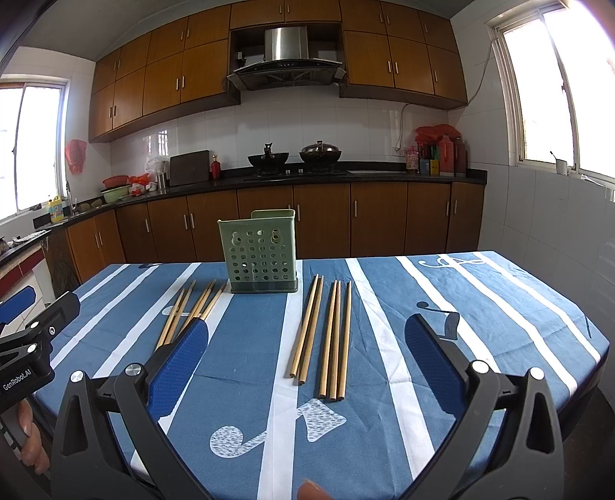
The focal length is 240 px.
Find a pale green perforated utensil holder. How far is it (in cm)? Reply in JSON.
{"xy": [259, 245], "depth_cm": 40.4}
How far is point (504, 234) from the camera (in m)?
1.320
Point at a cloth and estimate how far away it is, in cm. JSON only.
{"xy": [250, 433], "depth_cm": 17.5}
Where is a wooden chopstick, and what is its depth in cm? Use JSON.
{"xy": [319, 294], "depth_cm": 41.9}
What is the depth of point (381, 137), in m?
1.912
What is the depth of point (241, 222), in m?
0.384
